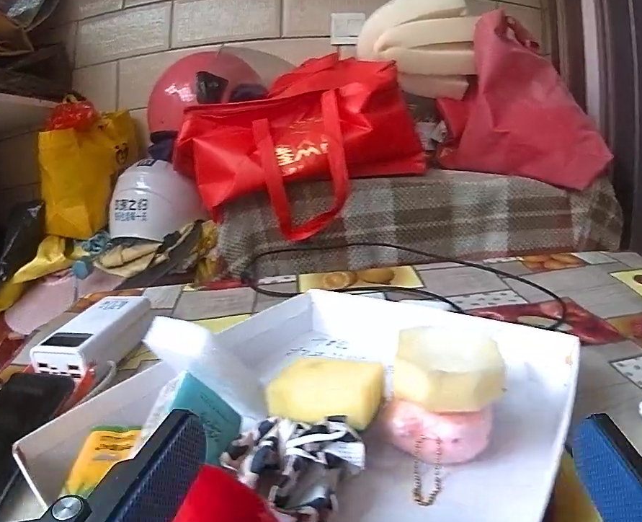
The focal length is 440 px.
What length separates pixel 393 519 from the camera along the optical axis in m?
0.19

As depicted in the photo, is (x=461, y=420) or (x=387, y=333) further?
(x=387, y=333)

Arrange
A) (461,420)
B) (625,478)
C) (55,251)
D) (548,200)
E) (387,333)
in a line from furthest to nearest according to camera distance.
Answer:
(55,251) → (548,200) → (387,333) → (461,420) → (625,478)

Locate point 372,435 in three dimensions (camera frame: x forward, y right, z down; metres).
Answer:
(0.250, 0.029, 0.104)

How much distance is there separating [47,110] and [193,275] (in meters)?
0.48

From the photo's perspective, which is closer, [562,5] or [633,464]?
[633,464]

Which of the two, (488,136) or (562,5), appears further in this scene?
(562,5)

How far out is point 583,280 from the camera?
516 mm

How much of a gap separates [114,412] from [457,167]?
2.370 feet

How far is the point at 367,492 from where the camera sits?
0.700ft

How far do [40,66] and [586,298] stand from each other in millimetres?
1154

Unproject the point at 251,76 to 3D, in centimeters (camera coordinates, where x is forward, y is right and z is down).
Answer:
(83.9, -14.8, -37.2)

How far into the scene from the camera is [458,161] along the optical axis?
789mm

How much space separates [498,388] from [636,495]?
15.8cm

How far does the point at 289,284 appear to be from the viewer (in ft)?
1.91

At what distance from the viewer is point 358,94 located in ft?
2.25

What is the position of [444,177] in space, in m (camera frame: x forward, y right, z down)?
(0.754, 0.214, -0.151)

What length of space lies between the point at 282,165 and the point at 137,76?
581 millimetres

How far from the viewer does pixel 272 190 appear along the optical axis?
0.68 m

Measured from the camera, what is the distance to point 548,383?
0.29 metres

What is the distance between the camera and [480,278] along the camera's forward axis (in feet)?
1.84

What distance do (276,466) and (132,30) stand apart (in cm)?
110.6

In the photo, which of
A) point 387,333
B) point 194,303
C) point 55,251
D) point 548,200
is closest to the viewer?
point 387,333
